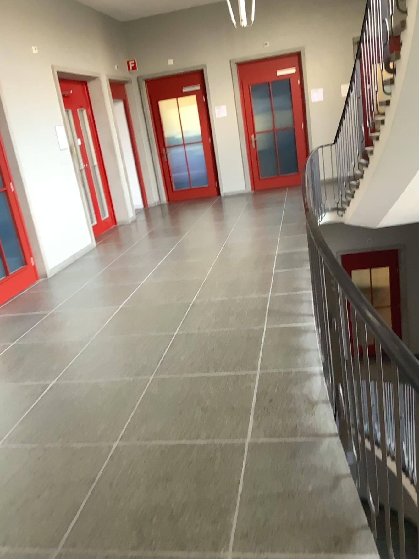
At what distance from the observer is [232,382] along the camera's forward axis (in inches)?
119

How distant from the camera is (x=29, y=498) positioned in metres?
2.28

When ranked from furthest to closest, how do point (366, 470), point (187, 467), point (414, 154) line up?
1. point (414, 154)
2. point (187, 467)
3. point (366, 470)

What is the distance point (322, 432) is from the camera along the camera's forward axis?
2.43 m

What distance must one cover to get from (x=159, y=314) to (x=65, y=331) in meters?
0.80

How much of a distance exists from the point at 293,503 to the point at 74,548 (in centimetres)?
89

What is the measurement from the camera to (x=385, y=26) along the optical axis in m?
4.03

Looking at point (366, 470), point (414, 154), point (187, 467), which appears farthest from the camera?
point (414, 154)

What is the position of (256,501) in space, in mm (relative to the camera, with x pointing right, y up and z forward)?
(193, -916, 2076)

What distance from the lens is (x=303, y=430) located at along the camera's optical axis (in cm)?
248

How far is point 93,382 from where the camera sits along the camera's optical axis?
3.27 meters

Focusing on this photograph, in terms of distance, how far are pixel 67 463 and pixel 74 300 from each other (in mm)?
2666

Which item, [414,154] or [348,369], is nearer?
[348,369]

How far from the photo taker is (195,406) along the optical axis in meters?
2.82

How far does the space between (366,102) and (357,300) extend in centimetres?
347

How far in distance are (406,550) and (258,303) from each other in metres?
2.92

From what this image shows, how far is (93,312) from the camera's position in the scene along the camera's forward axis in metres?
4.58

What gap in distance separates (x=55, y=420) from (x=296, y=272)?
272 cm

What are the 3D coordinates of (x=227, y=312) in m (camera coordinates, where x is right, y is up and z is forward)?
(0.15, -0.27, 4.11)

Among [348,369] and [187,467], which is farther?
[187,467]

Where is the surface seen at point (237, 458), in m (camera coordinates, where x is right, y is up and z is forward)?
(0.13, -0.84, 2.35)

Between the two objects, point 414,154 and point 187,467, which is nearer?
point 187,467

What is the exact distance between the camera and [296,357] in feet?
10.6
